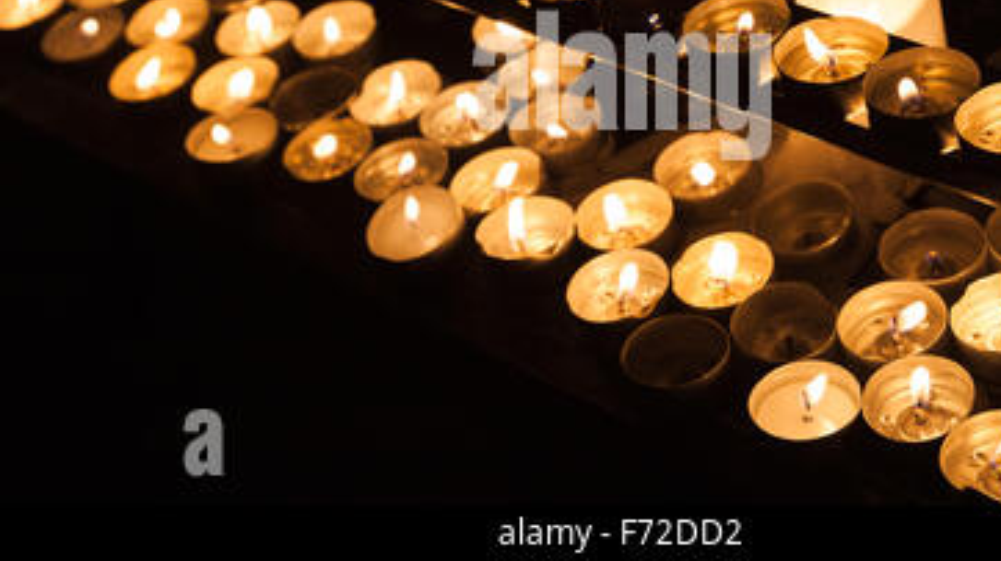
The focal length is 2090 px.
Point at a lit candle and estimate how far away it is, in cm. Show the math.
Pixel: (806, 402)
Edge pixels: (747, 410), (858, 393)
Size in the image = √((858 - 747)² + (410 - 393)²) = 112 px
Physical size ≈ 3.9 cm
Depth = focal length × physical size / size in the image = 2090 × 3.9 / 112 = 72.8 cm
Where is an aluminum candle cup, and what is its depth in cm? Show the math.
Pixel: (919, 95)
Edge pixels: (869, 122), (974, 64)
Size in the image = √((974 - 869)² + (122 - 64)²) = 120 px
Physical size ≈ 3.8 cm
Depth = focal length × physical size / size in the image = 2090 × 3.8 / 120 = 66.2 cm
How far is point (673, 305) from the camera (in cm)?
76.1
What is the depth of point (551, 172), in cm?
84.5
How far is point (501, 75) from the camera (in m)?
0.887
